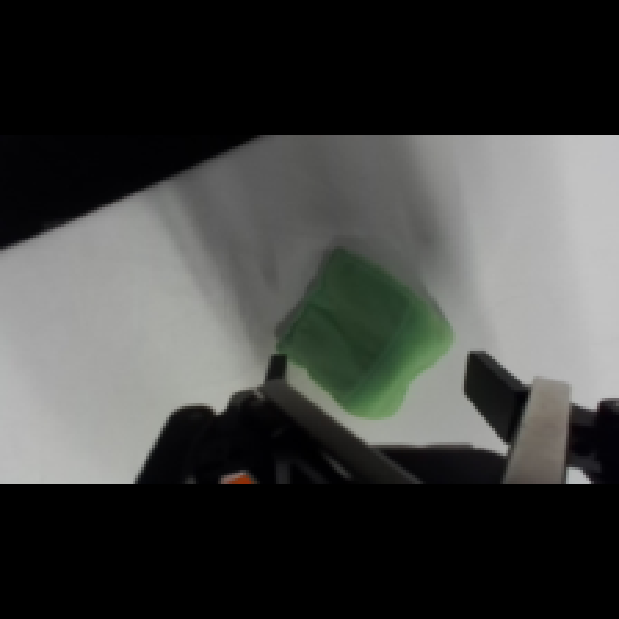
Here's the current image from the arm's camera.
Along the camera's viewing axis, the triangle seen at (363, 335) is 19.7 centimeters out.
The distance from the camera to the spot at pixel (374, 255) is 20.9 centimeters.
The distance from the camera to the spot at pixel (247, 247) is 20.4 centimeters.
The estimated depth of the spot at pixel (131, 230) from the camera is 19.8 centimeters.
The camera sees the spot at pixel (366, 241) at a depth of 20.7 centimeters.
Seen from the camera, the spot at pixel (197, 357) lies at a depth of 21.9 centimeters.
